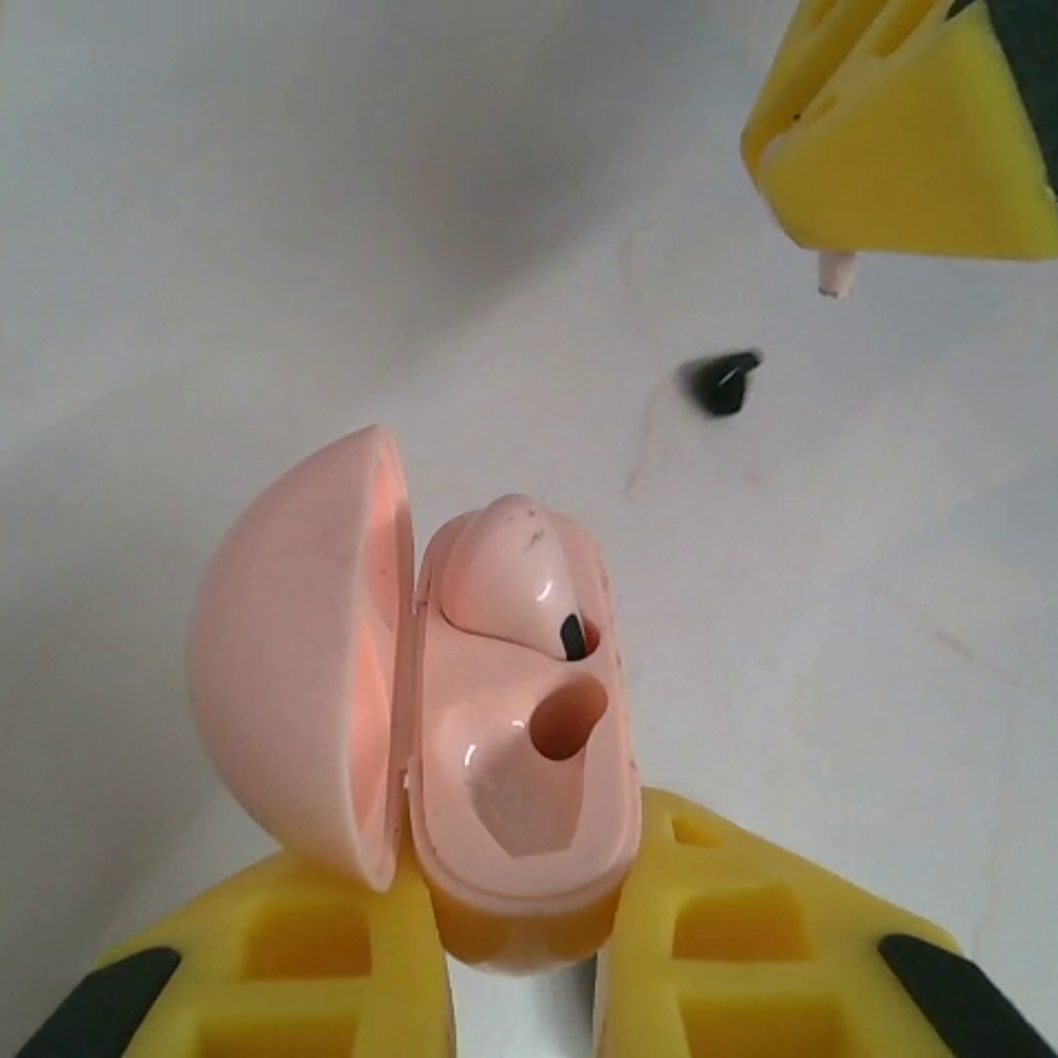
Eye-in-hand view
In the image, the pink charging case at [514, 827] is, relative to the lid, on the right.
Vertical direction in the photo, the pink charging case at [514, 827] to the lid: up.
